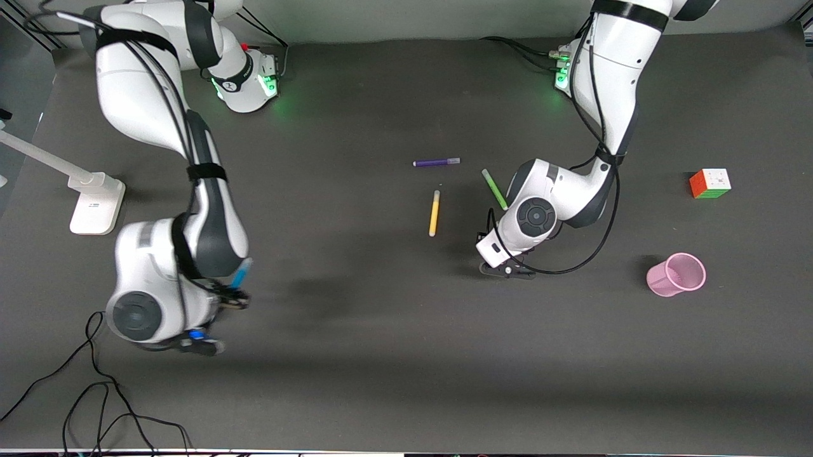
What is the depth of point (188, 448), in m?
0.951
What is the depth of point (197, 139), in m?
0.606
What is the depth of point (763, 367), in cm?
95.2
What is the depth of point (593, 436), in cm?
92.3
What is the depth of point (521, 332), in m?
1.007
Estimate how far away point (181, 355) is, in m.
1.016
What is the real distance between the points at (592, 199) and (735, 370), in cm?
59.5
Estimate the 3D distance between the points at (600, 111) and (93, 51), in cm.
82.4
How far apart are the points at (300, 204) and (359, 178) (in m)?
0.178
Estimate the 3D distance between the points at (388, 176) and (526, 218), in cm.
53.1
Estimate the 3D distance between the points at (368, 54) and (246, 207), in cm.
61.2
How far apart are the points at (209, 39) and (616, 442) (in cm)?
114.8
